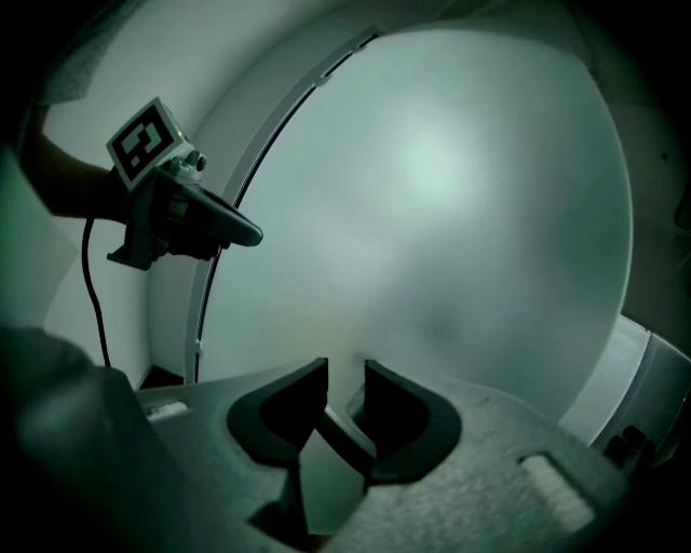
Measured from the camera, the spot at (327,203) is 62.9 cm away.
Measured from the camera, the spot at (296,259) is 66.3 cm away.
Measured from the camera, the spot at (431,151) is 67.9 cm away.
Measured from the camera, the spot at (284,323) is 73.5 cm away.
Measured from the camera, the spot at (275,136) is 47.6 cm away.
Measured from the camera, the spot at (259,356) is 74.9 cm away.
